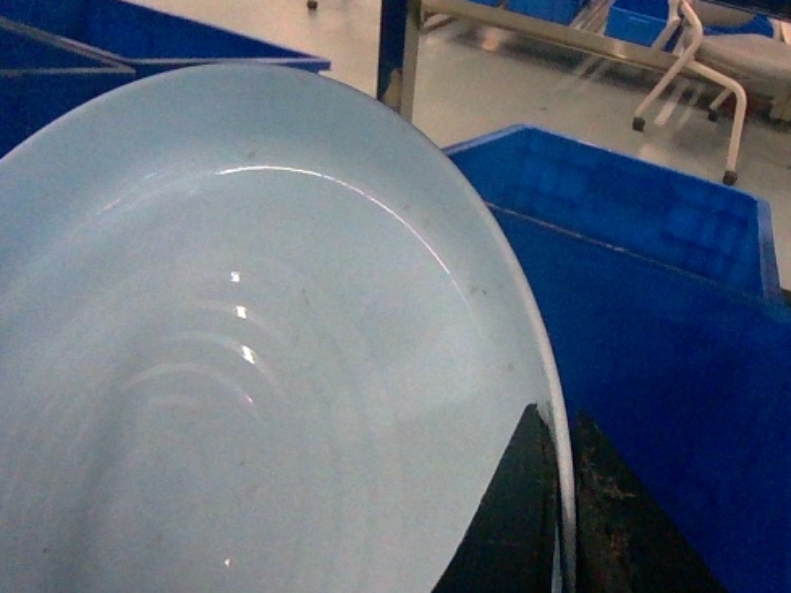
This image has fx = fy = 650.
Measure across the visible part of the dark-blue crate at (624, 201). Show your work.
True span: about 33.0 cm
Opposite edges: (457, 145), (774, 252)
Span in the image = sqrt((774 - 457)^2 + (252 - 145)^2) = 335 px
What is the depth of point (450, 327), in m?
0.114
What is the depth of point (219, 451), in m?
0.127
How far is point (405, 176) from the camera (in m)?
0.116
